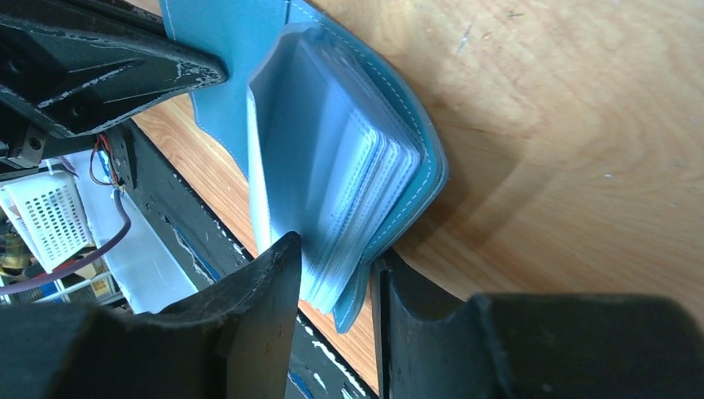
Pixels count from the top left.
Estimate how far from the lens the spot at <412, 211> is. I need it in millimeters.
about 113 millimeters
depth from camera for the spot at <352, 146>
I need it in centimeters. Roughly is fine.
about 11 centimeters
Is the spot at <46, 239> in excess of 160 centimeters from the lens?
no
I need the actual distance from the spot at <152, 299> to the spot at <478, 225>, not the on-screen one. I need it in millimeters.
about 597 millimeters
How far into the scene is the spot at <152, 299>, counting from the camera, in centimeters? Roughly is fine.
about 57 centimeters
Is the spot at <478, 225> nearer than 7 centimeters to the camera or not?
no
